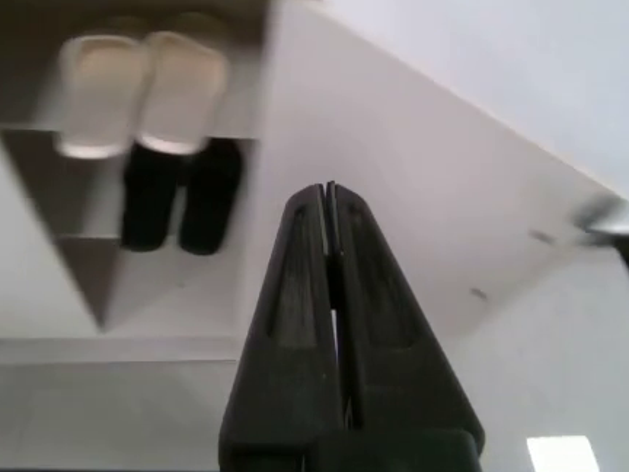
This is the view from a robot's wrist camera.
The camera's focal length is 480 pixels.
**Question:** How far from the camera would you say the spot at x=197, y=449 is? Use millimeters. Digits only.
**Answer:** 855

**Question:** The spot at x=37, y=248 vs the spot at x=147, y=289: is the first one nearer the camera?
**Answer:** Yes

**Question:** Tell me the distance from the camera to the spot at x=74, y=348. Use millimeters. Digits only.
**Answer:** 921

**Question:** Is the spot at x=146, y=348 less than 630 mm away from where the picture was taken?
**Answer:** No

